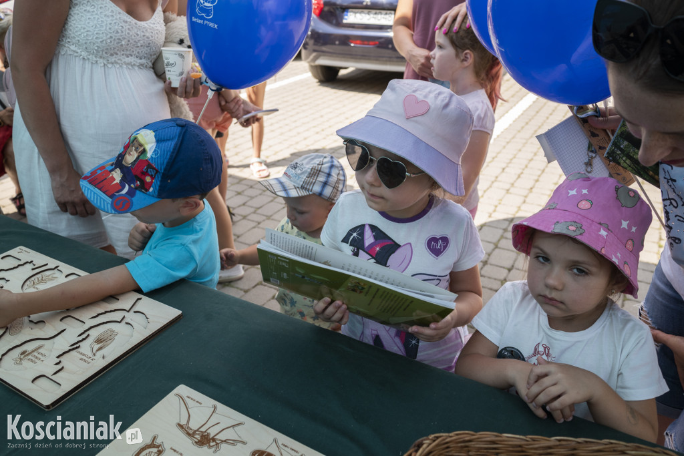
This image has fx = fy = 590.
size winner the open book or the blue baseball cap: The open book
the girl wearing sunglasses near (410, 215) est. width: 26cm
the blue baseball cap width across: 14cm
